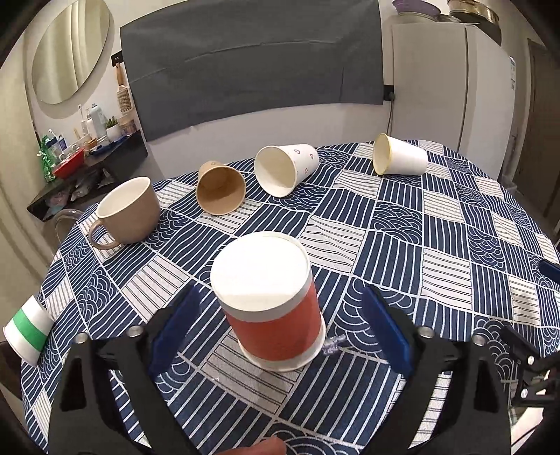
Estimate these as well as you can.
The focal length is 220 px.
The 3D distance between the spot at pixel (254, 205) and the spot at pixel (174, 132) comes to 0.752 m.
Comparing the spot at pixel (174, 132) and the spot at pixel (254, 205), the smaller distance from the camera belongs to the spot at pixel (254, 205).
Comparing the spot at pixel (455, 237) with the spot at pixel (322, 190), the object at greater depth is the spot at pixel (322, 190).
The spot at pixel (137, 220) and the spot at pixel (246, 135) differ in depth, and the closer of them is the spot at pixel (137, 220).
